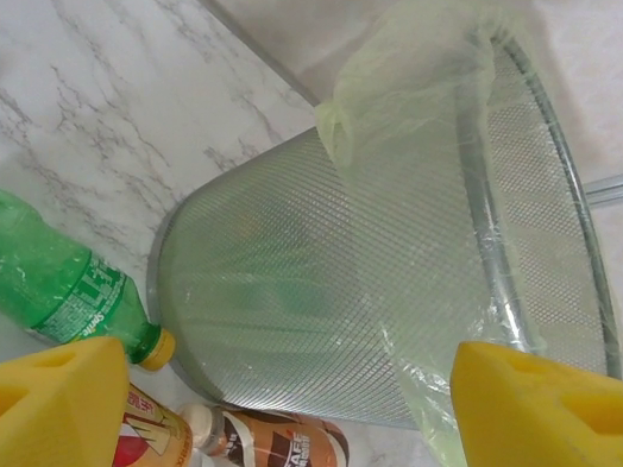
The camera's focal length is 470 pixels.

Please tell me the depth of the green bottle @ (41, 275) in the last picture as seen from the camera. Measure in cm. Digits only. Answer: 26.0
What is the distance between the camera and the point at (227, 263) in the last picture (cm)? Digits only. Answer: 31.1
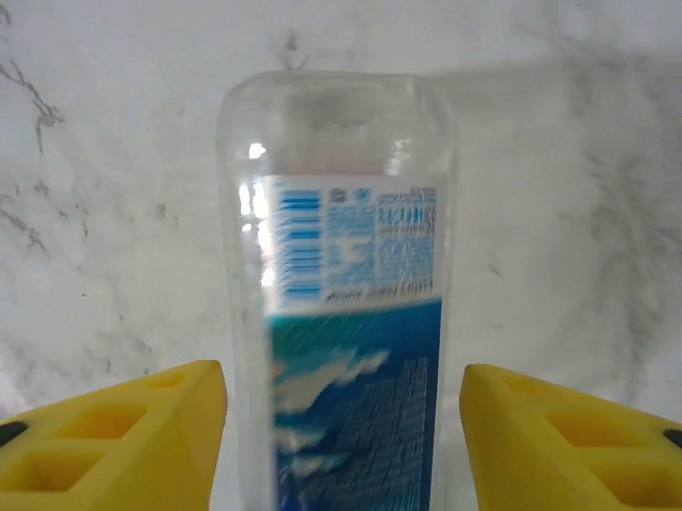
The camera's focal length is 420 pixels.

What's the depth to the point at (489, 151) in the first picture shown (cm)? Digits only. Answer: 19.3
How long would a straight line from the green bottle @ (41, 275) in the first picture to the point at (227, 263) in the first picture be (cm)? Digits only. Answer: 11.2
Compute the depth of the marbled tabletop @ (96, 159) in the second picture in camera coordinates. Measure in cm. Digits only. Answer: 11.4
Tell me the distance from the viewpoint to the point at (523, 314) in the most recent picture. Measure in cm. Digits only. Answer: 17.3
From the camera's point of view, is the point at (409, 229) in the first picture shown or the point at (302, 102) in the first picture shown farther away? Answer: point at (302, 102) in the first picture shown
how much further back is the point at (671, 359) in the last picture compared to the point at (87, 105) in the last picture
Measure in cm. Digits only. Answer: 10.1
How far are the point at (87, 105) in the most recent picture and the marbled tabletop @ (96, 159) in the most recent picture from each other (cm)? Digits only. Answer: 1.4
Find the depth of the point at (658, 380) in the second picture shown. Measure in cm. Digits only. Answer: 21.1
